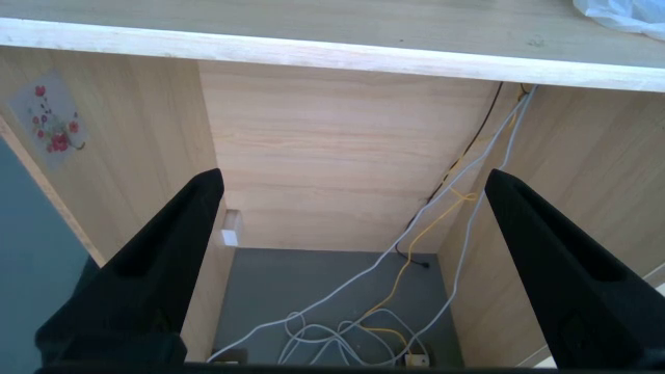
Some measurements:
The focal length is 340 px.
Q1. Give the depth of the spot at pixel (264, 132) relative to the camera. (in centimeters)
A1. I'd say 88.7 cm.

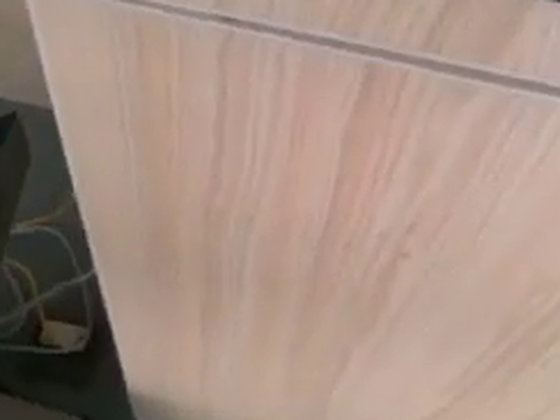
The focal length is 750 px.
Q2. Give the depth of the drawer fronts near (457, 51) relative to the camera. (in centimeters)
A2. I'd say 36.3 cm.

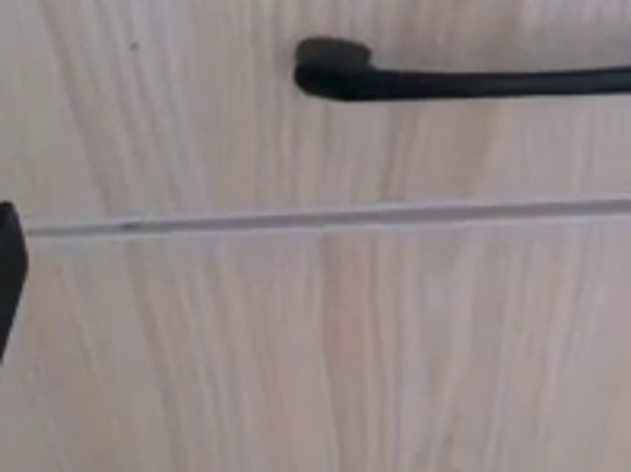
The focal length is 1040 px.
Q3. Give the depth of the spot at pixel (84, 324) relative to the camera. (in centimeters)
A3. I'd say 44.2 cm.

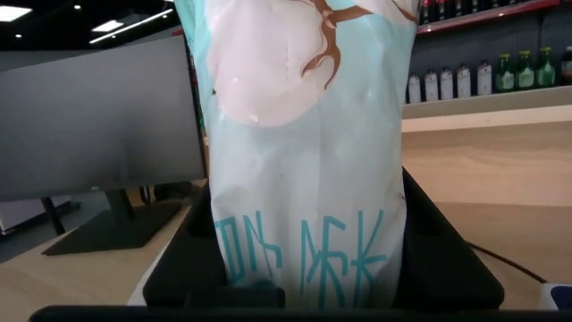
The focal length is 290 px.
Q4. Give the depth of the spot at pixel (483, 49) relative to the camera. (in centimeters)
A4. I'd say 153.4 cm.

